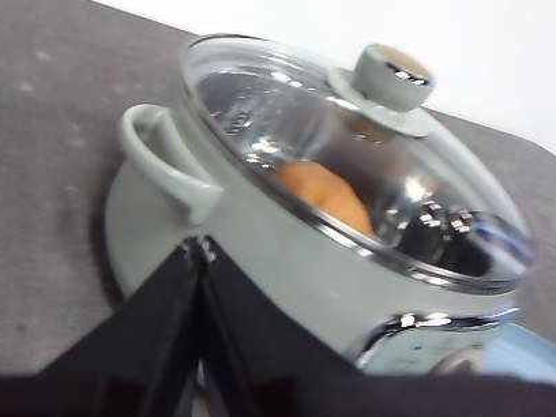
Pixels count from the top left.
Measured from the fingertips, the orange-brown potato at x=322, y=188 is 26.9 cm away.
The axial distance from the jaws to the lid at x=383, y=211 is 27.4 cm.
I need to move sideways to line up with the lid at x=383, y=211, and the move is 13.1 cm right.
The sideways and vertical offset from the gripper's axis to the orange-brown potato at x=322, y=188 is 7.8 cm right and 9.8 cm down.
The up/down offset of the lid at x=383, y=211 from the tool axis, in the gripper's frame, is 13.4 cm down.
